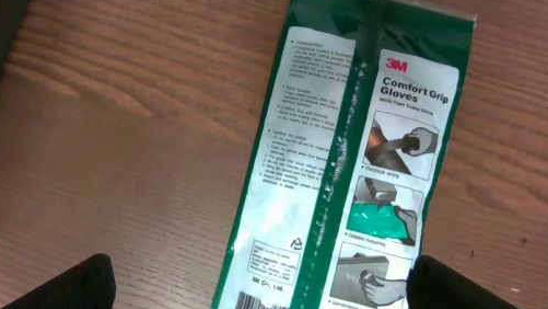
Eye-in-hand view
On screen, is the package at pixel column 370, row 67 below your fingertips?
no
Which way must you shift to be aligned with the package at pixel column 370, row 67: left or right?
right
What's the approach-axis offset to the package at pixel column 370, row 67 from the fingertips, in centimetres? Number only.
18.4
